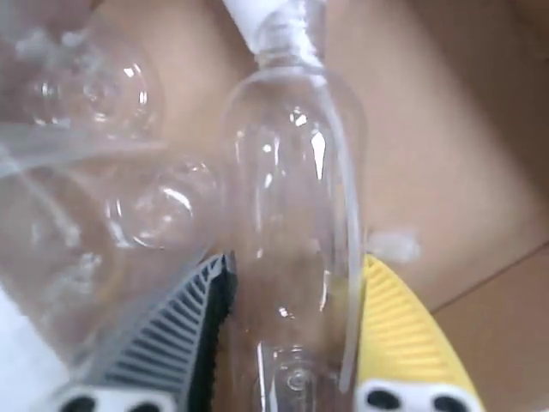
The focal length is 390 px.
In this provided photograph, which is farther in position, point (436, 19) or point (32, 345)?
point (32, 345)

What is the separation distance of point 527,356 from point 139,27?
0.13m

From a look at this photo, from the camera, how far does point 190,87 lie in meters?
0.12

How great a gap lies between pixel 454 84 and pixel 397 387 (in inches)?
3.13

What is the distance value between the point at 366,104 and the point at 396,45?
0.056 ft

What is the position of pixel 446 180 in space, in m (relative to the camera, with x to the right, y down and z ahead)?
(0.052, -0.006, 0.114)

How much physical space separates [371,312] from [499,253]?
0.04 metres

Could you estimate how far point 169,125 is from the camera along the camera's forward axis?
0.12 meters

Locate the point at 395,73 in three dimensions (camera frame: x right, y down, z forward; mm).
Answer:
(35, -36, 108)

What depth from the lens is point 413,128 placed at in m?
0.11

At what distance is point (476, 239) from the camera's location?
4.64 inches

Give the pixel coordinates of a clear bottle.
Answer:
(292,172)

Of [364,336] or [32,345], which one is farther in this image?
[32,345]

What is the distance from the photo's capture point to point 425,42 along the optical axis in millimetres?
105

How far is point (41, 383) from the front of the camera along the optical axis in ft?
0.49

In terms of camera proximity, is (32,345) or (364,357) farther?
(32,345)

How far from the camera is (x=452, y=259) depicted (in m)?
0.12

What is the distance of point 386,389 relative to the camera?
0.284ft
